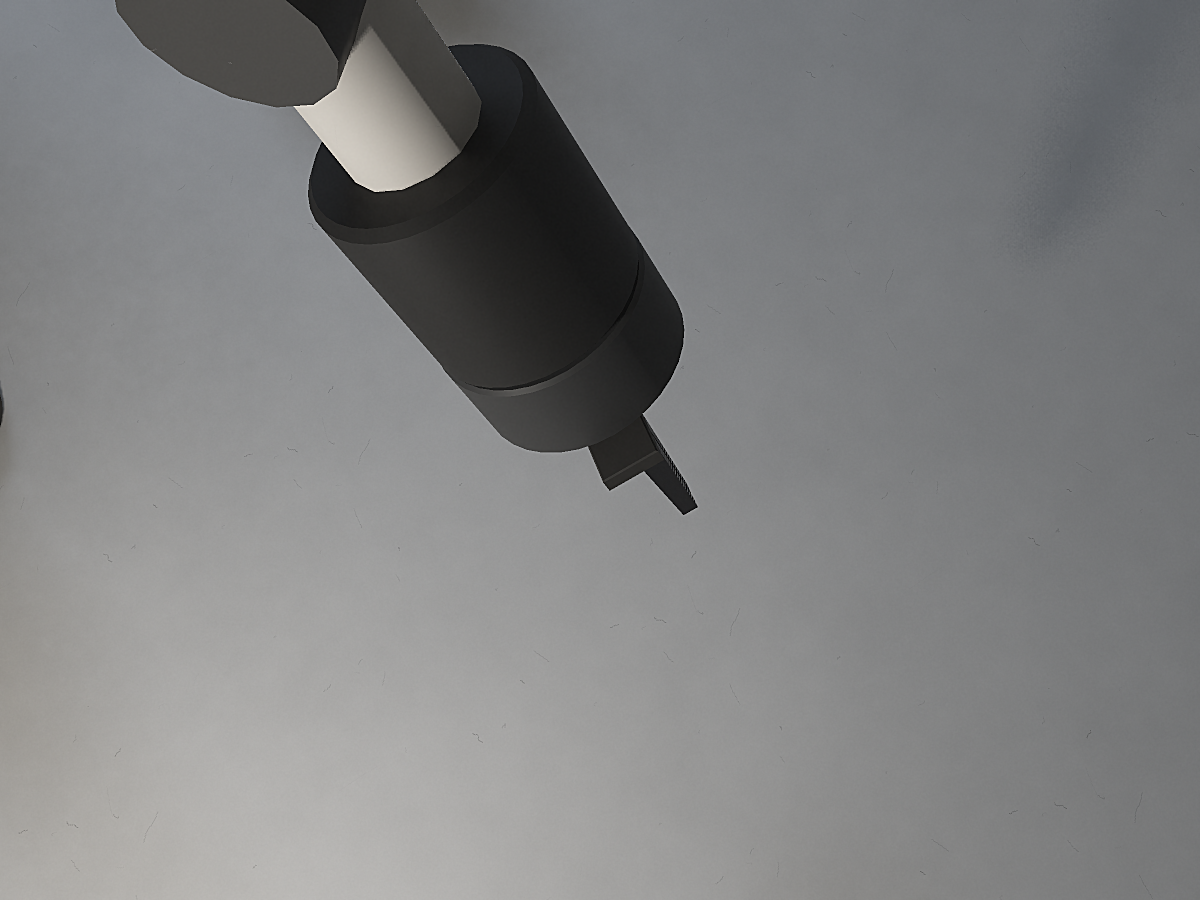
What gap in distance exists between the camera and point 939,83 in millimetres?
832

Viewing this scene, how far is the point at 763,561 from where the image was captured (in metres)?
0.732

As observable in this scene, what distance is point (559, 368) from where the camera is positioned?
43.6cm

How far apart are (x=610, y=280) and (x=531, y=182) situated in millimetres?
49

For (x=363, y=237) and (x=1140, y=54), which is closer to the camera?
(x=363, y=237)

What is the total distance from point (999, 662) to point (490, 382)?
0.379 meters

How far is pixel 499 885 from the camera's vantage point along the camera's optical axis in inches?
26.65

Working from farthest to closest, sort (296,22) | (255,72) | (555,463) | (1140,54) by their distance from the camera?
1. (1140,54)
2. (555,463)
3. (255,72)
4. (296,22)

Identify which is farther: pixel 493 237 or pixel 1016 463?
pixel 1016 463

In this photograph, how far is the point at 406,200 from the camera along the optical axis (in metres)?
0.391

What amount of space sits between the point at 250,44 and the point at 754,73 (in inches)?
20.96

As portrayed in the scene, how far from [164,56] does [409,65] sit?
0.199 ft

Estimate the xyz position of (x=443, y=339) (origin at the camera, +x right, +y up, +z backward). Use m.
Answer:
(-0.046, 0.033, -0.427)

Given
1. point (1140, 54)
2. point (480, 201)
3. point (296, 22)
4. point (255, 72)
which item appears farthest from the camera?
point (1140, 54)

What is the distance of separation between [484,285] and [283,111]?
0.468 m

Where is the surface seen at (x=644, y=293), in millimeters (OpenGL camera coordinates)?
(14, 49, -447)

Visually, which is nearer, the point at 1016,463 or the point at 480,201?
the point at 480,201

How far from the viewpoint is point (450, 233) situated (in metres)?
0.388

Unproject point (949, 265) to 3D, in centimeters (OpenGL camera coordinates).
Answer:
(19.1, 10.1, -79.1)

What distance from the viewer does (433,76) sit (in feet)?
1.242

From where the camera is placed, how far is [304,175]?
0.809m

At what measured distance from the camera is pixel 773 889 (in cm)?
67.7

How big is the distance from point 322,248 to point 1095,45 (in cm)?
46.1
